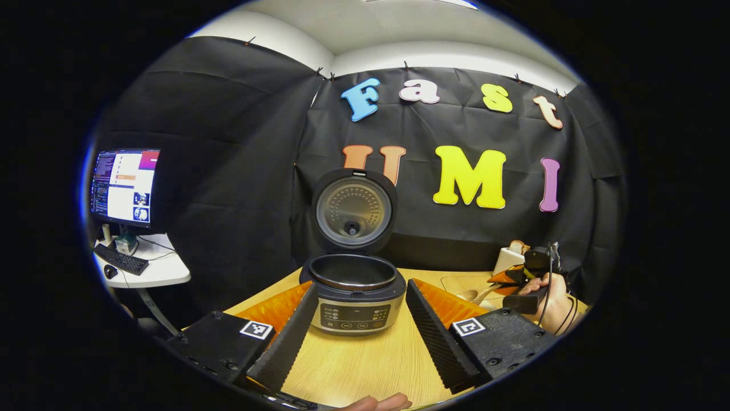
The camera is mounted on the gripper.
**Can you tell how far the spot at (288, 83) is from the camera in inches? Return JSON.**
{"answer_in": 29.4}

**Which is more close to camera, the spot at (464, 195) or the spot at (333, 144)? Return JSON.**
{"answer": "spot at (464, 195)"}

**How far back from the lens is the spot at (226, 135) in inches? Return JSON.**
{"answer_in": 22.4}

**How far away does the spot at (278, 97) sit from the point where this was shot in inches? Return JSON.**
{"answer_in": 28.8}

